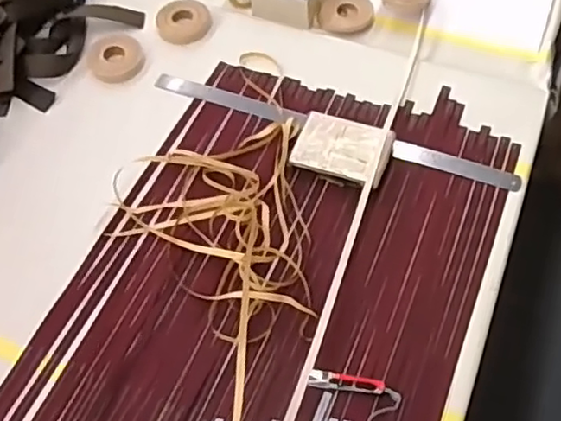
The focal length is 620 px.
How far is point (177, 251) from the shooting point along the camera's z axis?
36.19 inches

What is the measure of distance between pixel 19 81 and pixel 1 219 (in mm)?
260

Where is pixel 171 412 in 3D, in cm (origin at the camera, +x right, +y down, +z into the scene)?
(-13.8, 25.8, 79.8)

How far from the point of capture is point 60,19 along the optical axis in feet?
3.89

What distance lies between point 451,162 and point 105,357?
0.59 metres

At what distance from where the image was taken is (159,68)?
112.7 centimetres

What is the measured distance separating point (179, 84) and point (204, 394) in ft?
1.82

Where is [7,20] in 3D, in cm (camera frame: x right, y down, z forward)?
(-47.5, -33.1, 110.9)

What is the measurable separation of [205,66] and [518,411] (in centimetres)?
114.1

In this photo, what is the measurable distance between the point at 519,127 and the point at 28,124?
0.82 m

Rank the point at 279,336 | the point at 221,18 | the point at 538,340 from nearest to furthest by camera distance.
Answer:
the point at 279,336 → the point at 221,18 → the point at 538,340

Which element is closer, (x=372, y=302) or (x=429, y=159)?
(x=372, y=302)

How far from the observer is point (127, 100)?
3.599 ft

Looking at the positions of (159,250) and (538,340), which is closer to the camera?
(159,250)

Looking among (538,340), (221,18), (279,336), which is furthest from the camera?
(538,340)

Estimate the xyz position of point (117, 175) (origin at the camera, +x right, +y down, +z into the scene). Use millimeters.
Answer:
(-255, -54, 991)

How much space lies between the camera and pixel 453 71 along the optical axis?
1.08m

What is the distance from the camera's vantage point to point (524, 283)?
1.67 meters

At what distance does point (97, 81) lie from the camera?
1.12 m

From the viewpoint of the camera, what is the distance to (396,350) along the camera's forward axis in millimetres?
814

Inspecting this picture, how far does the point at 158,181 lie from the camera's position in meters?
1.00

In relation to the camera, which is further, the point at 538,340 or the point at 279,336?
the point at 538,340

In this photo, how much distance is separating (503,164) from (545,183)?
0.84 meters
